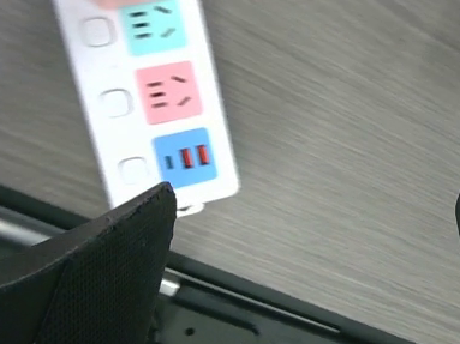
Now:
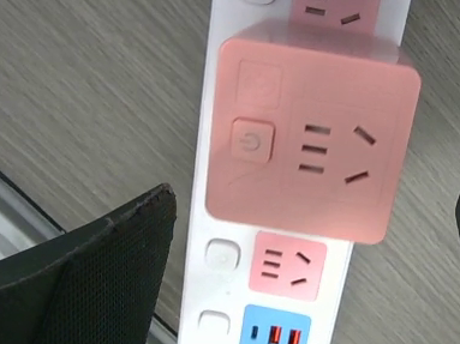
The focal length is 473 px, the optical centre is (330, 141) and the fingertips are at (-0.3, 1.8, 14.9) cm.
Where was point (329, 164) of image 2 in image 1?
out of view
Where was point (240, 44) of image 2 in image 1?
out of view
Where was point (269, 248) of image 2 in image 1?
[149, 82]
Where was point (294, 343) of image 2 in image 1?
[204, 157]
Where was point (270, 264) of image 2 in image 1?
[156, 95]
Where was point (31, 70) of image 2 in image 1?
out of view
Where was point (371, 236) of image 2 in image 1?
out of view
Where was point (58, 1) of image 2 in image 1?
out of view
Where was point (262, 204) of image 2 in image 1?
out of view
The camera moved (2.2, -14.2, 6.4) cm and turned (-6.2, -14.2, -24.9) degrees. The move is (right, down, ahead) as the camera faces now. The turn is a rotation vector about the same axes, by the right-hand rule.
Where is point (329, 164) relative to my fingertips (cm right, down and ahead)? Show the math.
Match in image 1: out of view, so can't triangulate
Estimated depth ≈ 14.2 cm
Right of the camera = (x - centre x) × depth / focal length = (329 - 330) × 14.2 / 473 = 0.0 cm
Down from the camera = (y - centre y) × depth / focal length = (164 - 141) × 14.2 / 473 = 0.7 cm
Offset = (right, down, depth) - fingertips = (0.0, 0.7, 14.2) - (-0.3, 1.8, 14.9) = (0.3, -1.1, -0.7) cm
Between the fingers? maybe
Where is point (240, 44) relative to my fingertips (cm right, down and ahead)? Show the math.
Match in image 1: out of view, so can't triangulate
Estimated depth ≈ 13.1 cm
Right of the camera = (x - centre x) × depth / focal length = (240 - 330) × 13.1 / 473 = -2.5 cm
Down from the camera = (y - centre y) × depth / focal length = (44 - 141) × 13.1 / 473 = -2.7 cm
Offset = (right, down, depth) - fingertips = (-2.5, -2.7, 13.1) - (-0.3, 1.8, 14.9) = (-2.2, -4.5, -1.8) cm
Between the fingers? no
